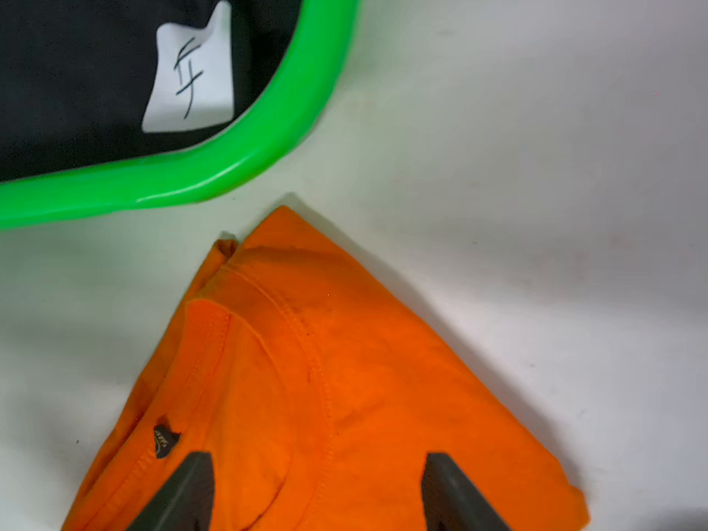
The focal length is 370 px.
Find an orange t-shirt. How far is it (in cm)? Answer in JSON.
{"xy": [297, 377], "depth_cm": 17.9}
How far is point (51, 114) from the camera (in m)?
0.191
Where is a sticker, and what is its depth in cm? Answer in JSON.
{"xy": [190, 103], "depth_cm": 16.3}
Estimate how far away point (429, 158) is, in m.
0.184
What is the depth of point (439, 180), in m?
0.182
